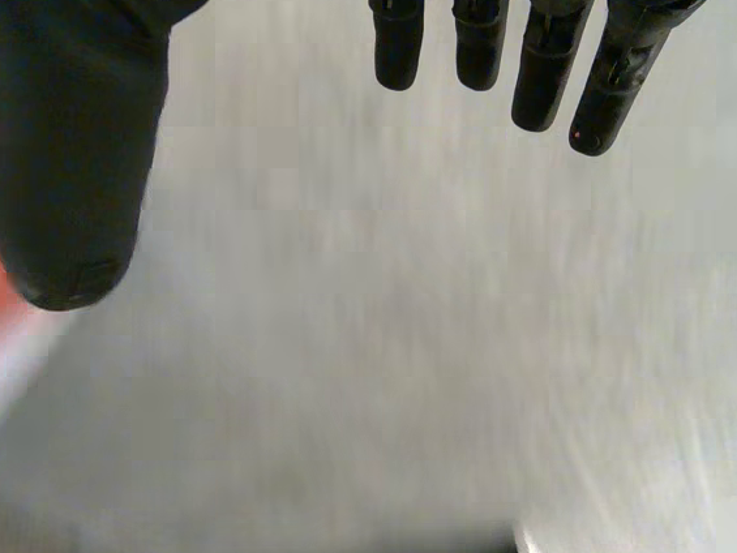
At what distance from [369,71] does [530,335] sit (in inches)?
17.29

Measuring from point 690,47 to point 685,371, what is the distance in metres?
0.48

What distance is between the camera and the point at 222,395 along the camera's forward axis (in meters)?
0.80

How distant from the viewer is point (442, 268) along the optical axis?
0.69 m

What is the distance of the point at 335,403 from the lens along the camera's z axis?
81.7 cm

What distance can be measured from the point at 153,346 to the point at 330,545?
0.57 meters

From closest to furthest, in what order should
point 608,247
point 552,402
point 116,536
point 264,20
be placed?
point 264,20
point 608,247
point 552,402
point 116,536

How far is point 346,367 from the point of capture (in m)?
0.78

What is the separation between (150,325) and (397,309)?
345 mm

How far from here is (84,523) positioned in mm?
964

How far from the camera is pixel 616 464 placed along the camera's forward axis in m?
0.90

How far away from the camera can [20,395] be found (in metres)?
0.78

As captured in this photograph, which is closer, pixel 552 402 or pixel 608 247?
pixel 608 247

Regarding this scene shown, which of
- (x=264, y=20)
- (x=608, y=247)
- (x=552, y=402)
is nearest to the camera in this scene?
(x=264, y=20)

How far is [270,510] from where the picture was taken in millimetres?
962

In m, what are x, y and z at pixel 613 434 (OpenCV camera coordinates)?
(0.413, 0.267, 0.857)

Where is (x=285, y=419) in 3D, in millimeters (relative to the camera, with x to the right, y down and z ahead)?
(-134, 230, 832)

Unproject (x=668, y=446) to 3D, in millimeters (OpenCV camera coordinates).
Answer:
(515, 292, 869)

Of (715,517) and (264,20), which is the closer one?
(264,20)

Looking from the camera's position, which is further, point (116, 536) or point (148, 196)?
point (116, 536)

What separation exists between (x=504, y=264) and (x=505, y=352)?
157mm

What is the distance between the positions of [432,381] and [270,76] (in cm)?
49.8

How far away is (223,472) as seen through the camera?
90.0 cm
